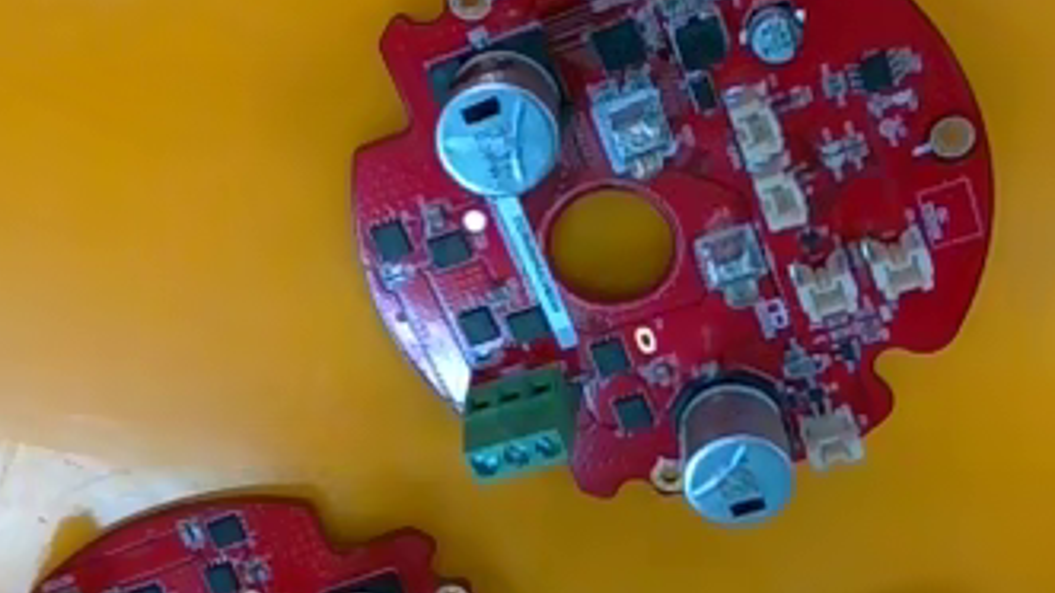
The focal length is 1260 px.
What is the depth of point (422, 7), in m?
0.18
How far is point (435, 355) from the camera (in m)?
0.20
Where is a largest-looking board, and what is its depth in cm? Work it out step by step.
Pixel: (674, 218)
Endpoints: (367, 144), (983, 267)
Span in the image = sqrt((983 - 367)**2 + (267 - 144)**2) = 628 px
True span ~ 9.1 cm
Depth = focal length * true span / span in the image = 1260 * 9.1 / 628 = 18.3 cm
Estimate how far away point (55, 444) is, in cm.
20.3
